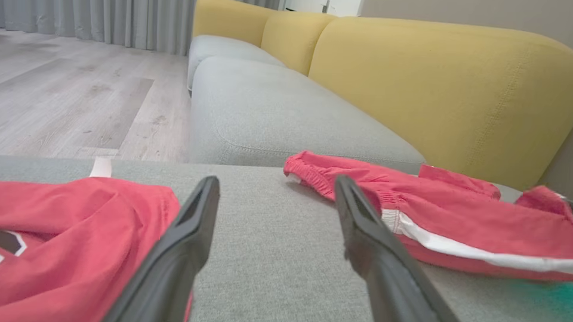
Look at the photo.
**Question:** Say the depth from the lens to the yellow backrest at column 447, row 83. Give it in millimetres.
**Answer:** 773 millimetres from the camera.

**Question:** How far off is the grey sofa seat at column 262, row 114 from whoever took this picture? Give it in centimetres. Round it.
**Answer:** Looks like 68 centimetres.

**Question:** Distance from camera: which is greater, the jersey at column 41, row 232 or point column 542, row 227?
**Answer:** It would be point column 542, row 227.

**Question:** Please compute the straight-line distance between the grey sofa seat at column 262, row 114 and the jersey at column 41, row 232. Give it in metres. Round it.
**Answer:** The distance is about 0.52 metres.

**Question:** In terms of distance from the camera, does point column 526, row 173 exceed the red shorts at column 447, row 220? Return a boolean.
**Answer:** True

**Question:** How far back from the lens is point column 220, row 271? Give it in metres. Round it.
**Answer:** Around 0.21 metres.

